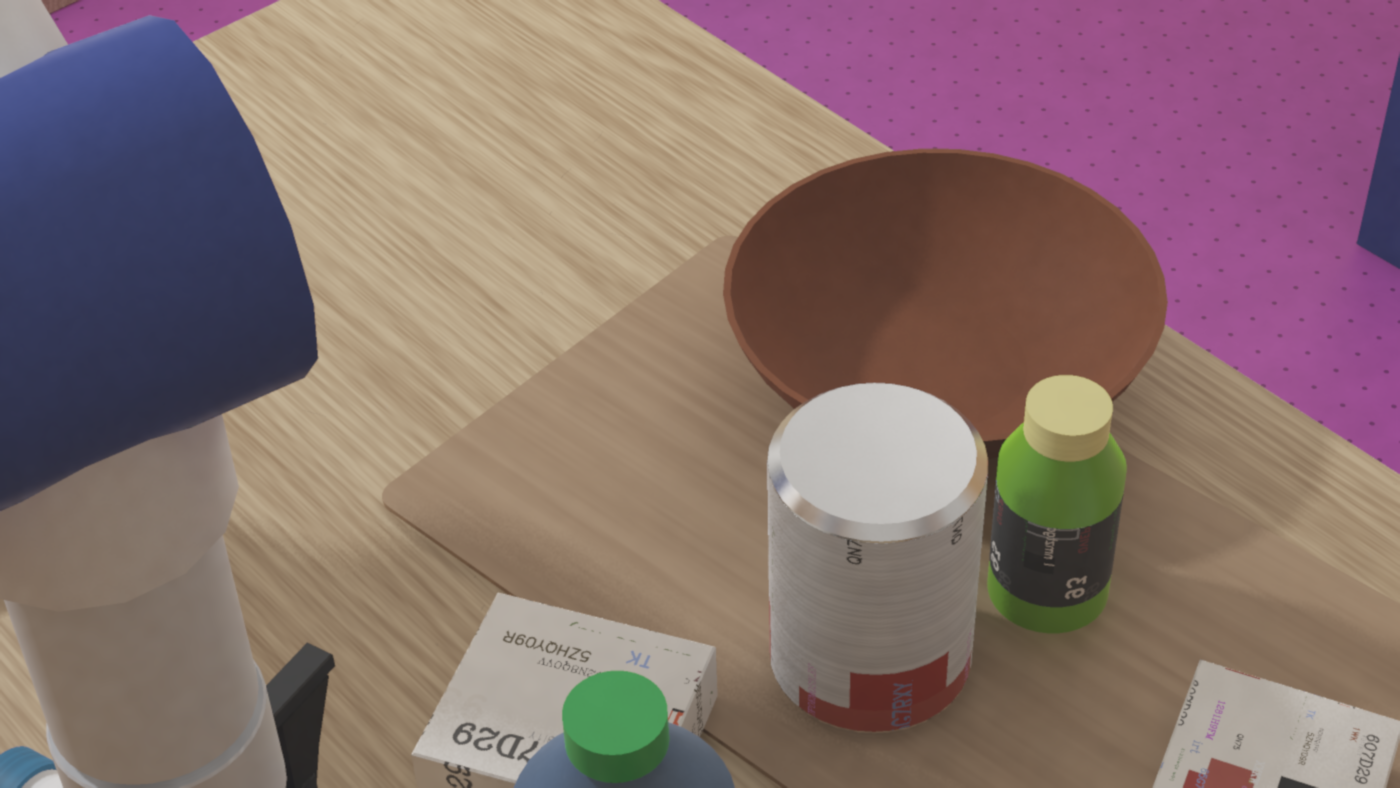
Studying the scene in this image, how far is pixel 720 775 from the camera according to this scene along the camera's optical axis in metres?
0.68

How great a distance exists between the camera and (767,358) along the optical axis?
924mm

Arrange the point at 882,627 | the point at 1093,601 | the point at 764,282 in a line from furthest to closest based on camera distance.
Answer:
the point at 764,282
the point at 1093,601
the point at 882,627

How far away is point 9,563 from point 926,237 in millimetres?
551

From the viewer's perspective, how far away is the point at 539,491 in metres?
0.91

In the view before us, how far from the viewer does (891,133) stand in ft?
8.48

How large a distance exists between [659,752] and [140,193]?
0.832ft

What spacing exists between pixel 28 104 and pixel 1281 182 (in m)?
2.19

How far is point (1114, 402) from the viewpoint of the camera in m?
0.94

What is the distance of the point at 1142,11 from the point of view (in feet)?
8.99

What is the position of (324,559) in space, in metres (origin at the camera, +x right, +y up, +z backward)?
(-0.146, -0.065, -0.891)

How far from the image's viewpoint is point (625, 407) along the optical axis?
3.095 feet

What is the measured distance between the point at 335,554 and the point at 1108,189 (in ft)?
5.71

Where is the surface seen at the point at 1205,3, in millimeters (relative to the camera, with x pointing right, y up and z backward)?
(608, 470, -2750)

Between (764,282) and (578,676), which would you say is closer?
(578,676)

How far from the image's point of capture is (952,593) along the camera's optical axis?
77.7 cm

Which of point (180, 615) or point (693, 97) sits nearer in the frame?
point (180, 615)
